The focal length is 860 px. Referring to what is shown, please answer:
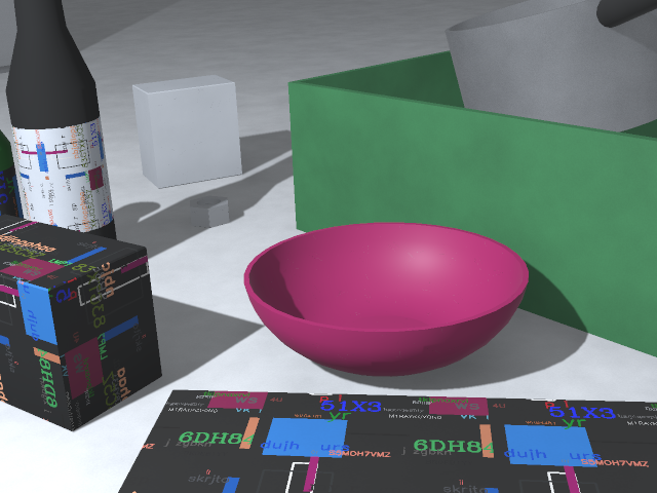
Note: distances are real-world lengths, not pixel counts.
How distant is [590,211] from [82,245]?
0.921ft

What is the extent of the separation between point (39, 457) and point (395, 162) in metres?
0.31

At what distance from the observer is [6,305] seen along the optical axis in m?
0.42

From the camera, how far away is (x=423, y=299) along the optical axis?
539 mm

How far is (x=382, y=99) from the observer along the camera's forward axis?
23.03 inches

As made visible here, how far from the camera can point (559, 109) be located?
0.61 metres

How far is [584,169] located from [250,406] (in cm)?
25.8

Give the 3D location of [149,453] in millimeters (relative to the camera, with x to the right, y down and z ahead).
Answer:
(-61, 70, 289)

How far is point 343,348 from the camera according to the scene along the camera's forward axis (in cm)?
42.3

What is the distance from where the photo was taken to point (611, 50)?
0.60 meters

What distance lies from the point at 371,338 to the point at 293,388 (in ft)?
0.22

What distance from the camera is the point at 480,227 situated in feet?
1.80

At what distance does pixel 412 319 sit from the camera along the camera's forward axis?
52.4 cm

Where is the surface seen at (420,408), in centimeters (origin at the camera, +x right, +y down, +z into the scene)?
(3.3, 5.8, 31.0)

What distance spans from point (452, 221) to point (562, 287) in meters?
0.09

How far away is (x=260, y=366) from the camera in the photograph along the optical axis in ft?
1.59

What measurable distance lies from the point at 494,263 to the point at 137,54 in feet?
4.49

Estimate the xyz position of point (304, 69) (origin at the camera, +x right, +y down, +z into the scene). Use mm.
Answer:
(-41, -302, 1459)
